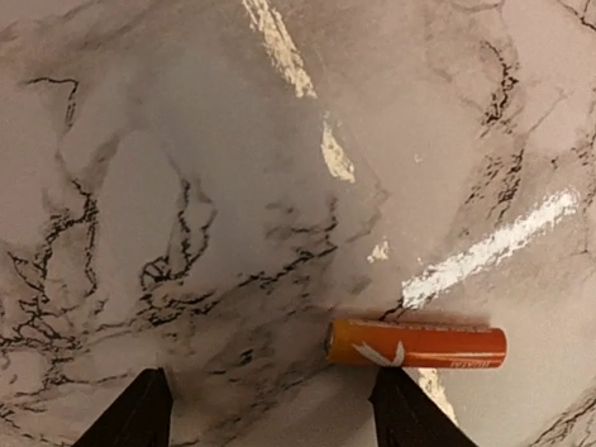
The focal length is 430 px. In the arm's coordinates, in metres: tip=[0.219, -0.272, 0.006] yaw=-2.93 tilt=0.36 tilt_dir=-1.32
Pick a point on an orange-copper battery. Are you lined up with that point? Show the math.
Orange-copper battery: at (356, 342)
Spot straight below the gripper: (271, 385)
Error right in the picture ≈ 0.019 m
Error up in the picture ≈ 0.015 m
Picture right, in the arm's axes = (cos(yaw), sin(yaw)) = (cos(-2.93), sin(-2.93)) = (-0.978, -0.210)
Picture up, in the arm's axes = (-sin(yaw), cos(yaw)) = (0.210, -0.978)
Move = error right × picture right + error up × picture up = 0.019 × (-0.978, -0.210) + 0.015 × (0.210, -0.978) = (-0.015, -0.019) m
New position = tip + move = (0.219, -0.272) + (-0.015, -0.019) = (0.204, -0.291) m
Distance to move = √((-0.015)² + (-0.019)²) = 0.024 m
Lined up (within 0.02 m)? 0.024 ≥ 0.02, so no
